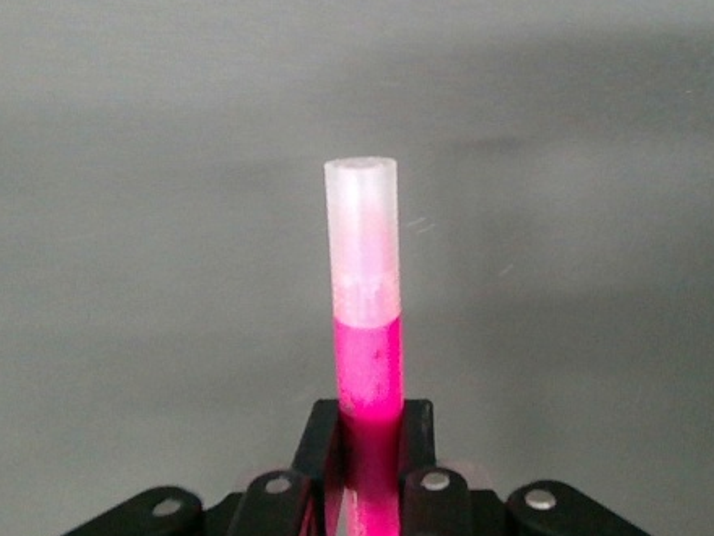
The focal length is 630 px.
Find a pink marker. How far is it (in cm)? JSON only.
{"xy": [364, 182], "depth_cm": 13.6}
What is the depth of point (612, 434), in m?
0.246
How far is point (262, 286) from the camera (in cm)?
22.5
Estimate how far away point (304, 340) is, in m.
0.234
